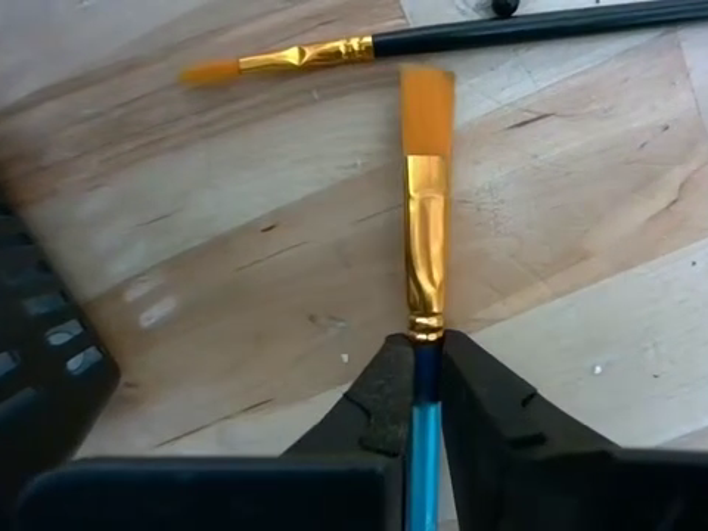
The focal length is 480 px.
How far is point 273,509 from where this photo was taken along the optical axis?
3.6cm

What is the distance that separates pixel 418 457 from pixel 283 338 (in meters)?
0.036

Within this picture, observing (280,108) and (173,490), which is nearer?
(173,490)

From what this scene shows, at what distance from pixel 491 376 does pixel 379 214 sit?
0.036 metres

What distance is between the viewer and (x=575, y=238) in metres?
0.089

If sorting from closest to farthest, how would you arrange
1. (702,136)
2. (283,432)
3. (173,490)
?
1. (173,490)
2. (702,136)
3. (283,432)

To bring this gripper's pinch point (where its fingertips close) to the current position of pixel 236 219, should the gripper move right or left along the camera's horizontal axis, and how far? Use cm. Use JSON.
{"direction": "left", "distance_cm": 3.8}

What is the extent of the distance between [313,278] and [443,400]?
1.35 inches

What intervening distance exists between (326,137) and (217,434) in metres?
0.068

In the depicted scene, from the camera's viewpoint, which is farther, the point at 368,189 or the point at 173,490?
the point at 368,189

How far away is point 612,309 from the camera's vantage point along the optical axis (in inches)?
3.59

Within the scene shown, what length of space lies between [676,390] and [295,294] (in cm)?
8.0

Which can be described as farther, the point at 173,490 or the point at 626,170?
the point at 626,170

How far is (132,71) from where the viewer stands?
9.0 centimetres

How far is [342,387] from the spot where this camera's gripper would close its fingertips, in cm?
2.0

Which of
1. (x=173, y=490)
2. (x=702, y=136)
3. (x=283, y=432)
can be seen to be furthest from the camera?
(x=283, y=432)

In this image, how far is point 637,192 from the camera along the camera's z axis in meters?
0.086

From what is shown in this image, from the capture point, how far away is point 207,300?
0.099 m

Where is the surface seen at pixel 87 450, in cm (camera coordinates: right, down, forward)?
(-6.1, 4.2, 11.1)

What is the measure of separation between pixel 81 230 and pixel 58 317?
0.059ft

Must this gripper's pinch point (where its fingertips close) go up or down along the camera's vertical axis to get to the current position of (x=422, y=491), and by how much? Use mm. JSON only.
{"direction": "down", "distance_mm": 25}

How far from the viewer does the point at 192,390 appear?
0.343 ft

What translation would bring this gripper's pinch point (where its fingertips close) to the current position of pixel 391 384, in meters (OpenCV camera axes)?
(-0.009, 0.000, -0.030)

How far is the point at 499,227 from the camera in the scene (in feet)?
0.295

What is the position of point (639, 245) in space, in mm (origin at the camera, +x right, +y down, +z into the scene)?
(54, -4, 88)

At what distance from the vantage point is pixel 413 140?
8.8 cm

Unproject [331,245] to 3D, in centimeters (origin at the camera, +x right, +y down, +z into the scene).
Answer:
(-0.4, -0.4, 9.4)
